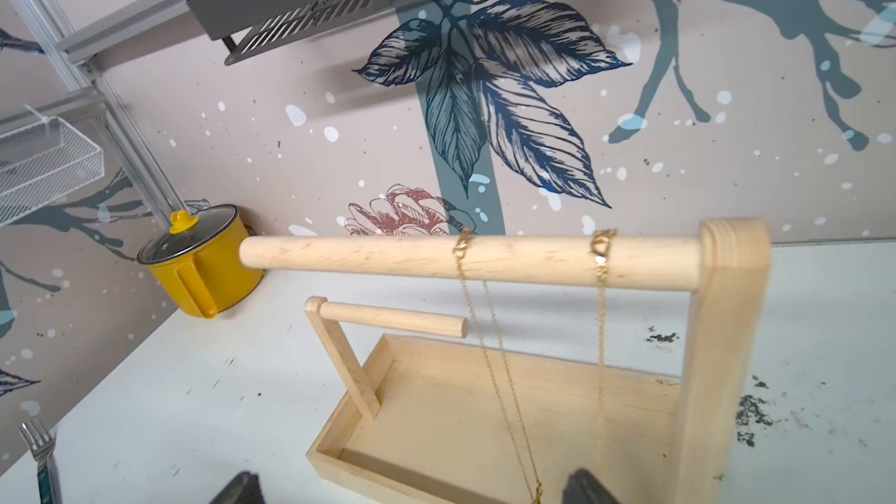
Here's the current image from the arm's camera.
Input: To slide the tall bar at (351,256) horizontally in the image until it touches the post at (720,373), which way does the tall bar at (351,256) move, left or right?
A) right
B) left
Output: A
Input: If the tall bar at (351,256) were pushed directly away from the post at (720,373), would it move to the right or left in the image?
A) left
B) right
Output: A
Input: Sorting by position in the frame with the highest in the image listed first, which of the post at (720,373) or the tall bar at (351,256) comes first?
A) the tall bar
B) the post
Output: A
